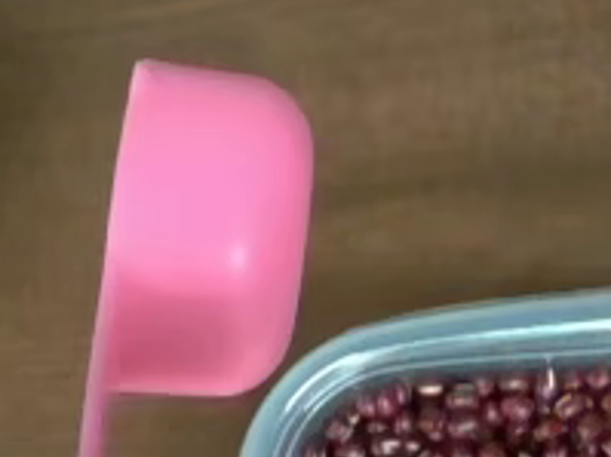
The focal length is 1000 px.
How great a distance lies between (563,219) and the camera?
30.4cm

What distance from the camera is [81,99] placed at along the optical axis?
33.2 cm

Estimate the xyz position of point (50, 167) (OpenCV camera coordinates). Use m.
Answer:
(-0.085, -0.021, 0.327)

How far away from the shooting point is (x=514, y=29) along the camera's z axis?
1.051 ft

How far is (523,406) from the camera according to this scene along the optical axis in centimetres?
23.9

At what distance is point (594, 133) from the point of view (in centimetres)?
30.9

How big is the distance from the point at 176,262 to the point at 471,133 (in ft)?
0.686

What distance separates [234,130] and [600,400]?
0.504ft

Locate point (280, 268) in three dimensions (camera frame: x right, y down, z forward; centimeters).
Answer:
(-0.3, 0.5, 12.1)

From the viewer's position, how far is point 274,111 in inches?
4.73

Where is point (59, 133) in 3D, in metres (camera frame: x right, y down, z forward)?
(-0.083, -0.032, 0.330)

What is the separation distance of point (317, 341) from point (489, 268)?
53mm

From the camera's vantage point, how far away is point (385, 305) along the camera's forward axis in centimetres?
30.3

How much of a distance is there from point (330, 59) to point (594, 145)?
8.1 centimetres

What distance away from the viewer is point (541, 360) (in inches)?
9.26

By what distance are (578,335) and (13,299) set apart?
178mm

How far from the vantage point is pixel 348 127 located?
0.318 metres
